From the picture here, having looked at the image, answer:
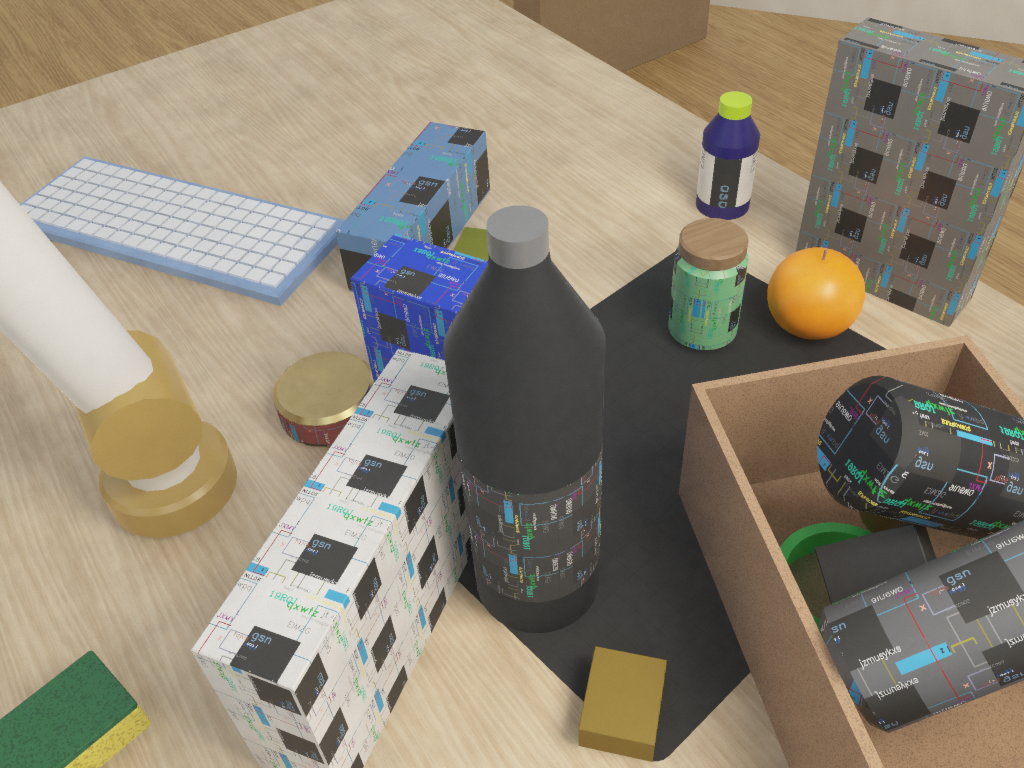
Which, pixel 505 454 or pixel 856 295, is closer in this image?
pixel 505 454

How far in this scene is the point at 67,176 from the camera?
41.50 inches

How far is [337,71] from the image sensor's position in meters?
1.228

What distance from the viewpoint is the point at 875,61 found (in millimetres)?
741

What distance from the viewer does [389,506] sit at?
54.3 cm

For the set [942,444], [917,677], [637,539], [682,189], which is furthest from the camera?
[682,189]

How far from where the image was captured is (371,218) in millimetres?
872

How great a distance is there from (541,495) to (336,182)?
2.043ft

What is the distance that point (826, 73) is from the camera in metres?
2.569

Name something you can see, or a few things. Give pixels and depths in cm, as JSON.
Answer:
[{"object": "keyboard", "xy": [184, 228], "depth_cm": 97.2}]

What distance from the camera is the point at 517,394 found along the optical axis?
1.574 feet

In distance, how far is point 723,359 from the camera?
0.822 metres

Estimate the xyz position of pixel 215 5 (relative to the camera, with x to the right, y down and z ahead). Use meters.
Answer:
(-0.967, -1.234, 3.078)

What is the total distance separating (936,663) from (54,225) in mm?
919

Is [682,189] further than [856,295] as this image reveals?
Yes

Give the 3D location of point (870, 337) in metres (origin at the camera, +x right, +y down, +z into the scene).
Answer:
(0.317, -0.041, 0.833)

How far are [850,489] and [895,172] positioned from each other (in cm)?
36.8

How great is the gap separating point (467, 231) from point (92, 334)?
44.5 cm
